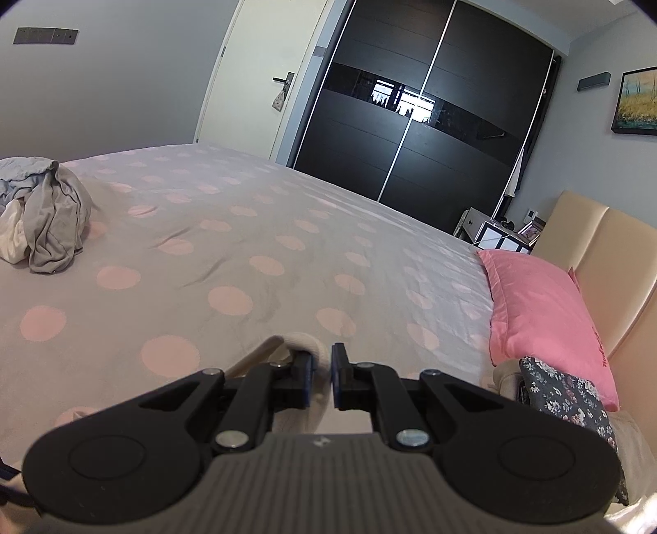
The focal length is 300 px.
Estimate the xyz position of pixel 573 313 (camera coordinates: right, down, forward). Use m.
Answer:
(0.734, 0.106, 0.681)

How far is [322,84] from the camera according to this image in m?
2.108

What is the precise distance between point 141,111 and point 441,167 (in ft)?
7.425

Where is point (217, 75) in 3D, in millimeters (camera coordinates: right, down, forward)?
(-936, -1777, 2179)

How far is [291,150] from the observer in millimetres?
2335

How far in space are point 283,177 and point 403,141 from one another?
49.45 inches

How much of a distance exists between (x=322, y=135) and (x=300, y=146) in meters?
0.203

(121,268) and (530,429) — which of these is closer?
(530,429)

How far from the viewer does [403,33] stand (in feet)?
5.806

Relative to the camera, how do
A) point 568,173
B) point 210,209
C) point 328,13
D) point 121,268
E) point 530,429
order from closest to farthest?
point 530,429 < point 121,268 < point 210,209 < point 568,173 < point 328,13

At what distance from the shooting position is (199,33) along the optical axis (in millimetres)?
1710

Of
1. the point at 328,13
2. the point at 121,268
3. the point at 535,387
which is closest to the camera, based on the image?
the point at 535,387

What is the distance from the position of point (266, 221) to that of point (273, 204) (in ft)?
0.513

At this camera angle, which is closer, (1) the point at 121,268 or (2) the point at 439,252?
(1) the point at 121,268

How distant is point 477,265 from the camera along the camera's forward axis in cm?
120.1

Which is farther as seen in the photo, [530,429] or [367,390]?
[367,390]

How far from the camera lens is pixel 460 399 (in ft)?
0.248

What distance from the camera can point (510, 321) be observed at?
2.284 ft

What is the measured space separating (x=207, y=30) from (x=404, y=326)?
264.9 cm

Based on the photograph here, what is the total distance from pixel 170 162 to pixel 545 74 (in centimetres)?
269.5

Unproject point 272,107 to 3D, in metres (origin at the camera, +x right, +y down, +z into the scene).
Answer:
(-0.416, -1.375, 2.212)

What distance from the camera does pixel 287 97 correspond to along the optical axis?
2150 mm

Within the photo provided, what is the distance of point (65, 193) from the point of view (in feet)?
1.367
